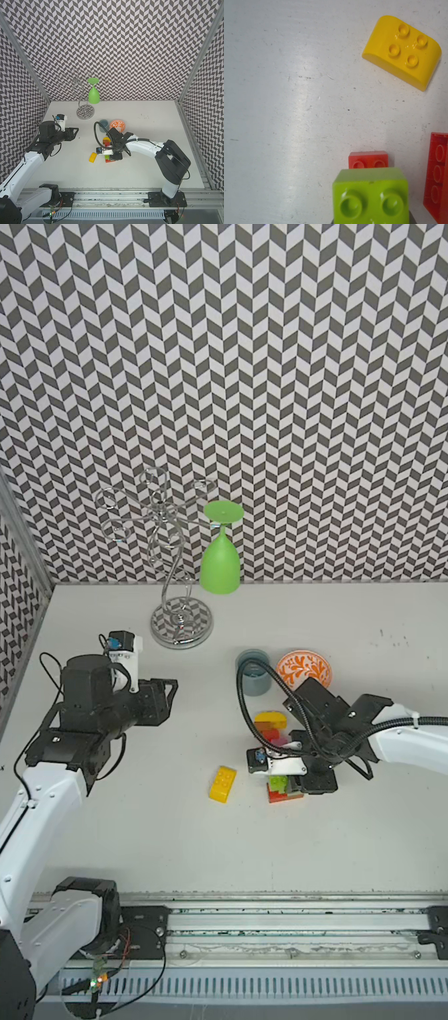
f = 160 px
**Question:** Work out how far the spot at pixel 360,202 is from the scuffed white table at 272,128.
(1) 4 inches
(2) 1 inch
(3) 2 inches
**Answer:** (1) 4 inches

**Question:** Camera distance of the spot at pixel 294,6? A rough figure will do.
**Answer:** 6 inches

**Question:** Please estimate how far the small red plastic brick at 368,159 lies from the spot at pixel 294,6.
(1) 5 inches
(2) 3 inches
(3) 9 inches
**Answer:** (1) 5 inches

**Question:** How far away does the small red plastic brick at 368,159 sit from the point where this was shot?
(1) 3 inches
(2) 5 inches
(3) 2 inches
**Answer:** (2) 5 inches

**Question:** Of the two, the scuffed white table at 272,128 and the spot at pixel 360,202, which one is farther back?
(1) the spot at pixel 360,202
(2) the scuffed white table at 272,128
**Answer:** (2) the scuffed white table at 272,128

